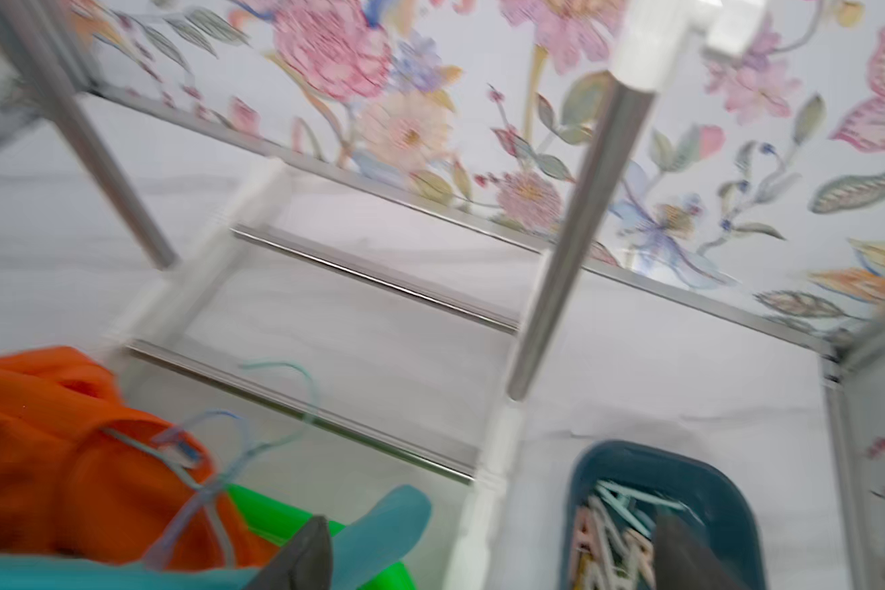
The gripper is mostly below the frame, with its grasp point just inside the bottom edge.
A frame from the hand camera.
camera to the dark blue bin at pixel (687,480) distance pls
0.418 m
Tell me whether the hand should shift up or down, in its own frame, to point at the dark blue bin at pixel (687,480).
down
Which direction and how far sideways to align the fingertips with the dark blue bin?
right: 0.180 m
